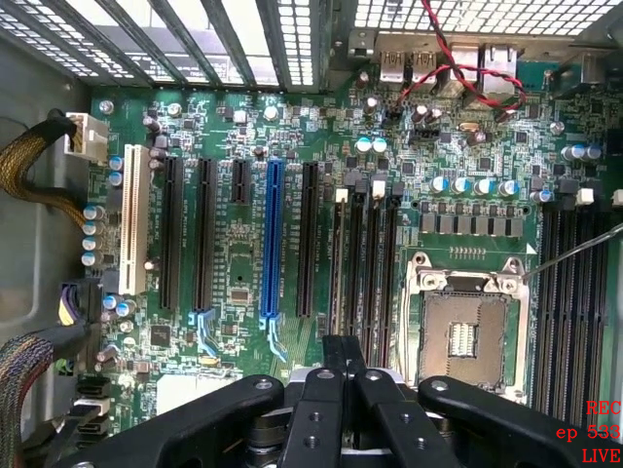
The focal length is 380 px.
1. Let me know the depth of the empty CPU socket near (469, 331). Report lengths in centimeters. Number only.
22.8
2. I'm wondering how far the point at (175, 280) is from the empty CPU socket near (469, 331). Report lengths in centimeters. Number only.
17.8
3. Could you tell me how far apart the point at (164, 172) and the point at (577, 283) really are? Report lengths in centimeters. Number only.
25.3
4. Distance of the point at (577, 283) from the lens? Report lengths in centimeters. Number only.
22.5
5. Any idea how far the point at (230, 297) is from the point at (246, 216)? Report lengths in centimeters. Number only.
5.1
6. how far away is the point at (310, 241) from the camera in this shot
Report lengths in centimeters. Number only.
22.3
